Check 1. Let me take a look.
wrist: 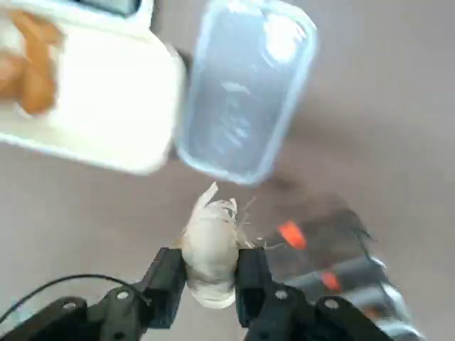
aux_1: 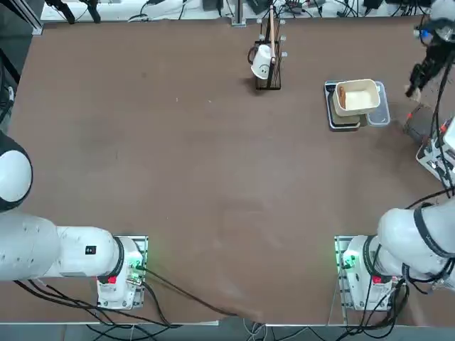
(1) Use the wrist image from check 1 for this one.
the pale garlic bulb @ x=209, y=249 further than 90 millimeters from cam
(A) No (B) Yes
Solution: (B) Yes
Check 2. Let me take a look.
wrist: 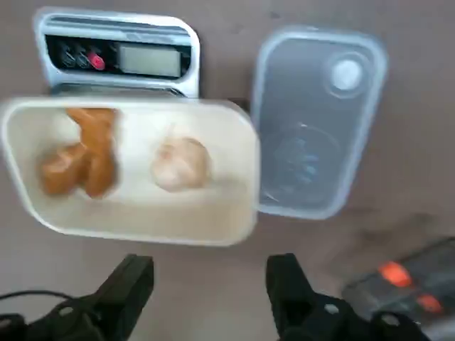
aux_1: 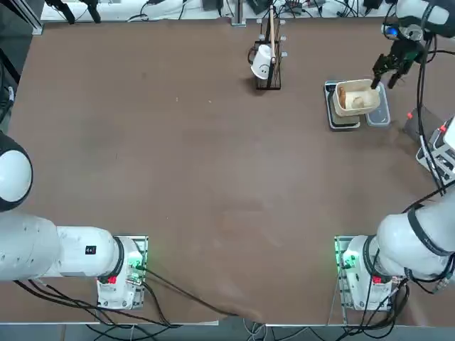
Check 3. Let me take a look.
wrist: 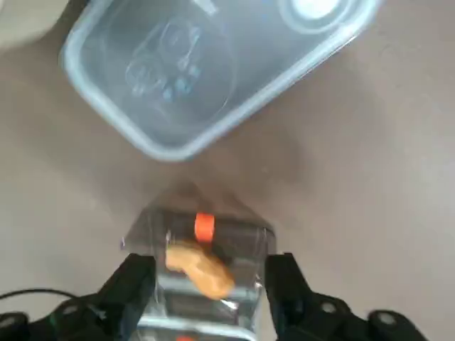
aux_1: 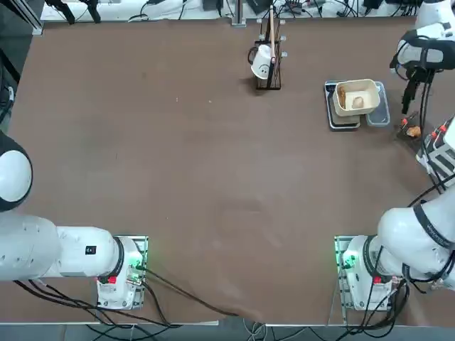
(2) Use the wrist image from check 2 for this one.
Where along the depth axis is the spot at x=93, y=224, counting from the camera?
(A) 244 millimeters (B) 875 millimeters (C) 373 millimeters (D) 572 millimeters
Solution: (A) 244 millimeters
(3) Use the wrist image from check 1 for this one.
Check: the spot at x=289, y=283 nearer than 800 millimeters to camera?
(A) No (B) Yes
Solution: (B) Yes
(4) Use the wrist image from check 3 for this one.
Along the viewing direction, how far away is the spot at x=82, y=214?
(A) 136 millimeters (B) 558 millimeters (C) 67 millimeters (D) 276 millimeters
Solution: (D) 276 millimeters
